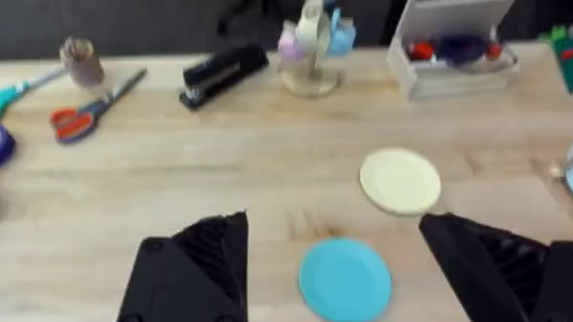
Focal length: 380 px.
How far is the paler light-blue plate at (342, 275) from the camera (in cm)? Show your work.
Real size ≈ 11.6 cm
Opposite edges: (298, 281), (391, 281)
Size in pixels = 391 − 298 = 93 px
Depth = focal length × real size ÷ size in pixels = 380 × 11.6 ÷ 93 = 47.4 cm
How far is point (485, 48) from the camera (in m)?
0.648
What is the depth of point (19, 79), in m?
0.725
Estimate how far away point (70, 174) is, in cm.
59.8
